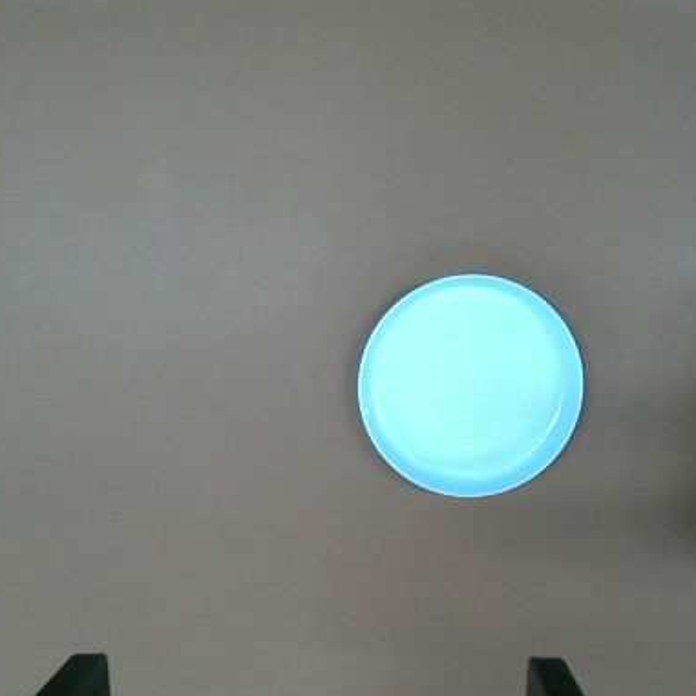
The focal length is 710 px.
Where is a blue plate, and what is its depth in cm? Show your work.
Pixel: (472, 368)
Opposite edges: (358, 385), (583, 385)
Apparent span = 583 − 358 = 225 px
Physical span ≈ 18.6 cm
Distance from the camera = focal length × physical span ÷ apparent span = 710 × 18.6 ÷ 225 = 58.7 cm
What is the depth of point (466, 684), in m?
0.649
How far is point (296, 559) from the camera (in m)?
0.643
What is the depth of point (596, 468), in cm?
61.1
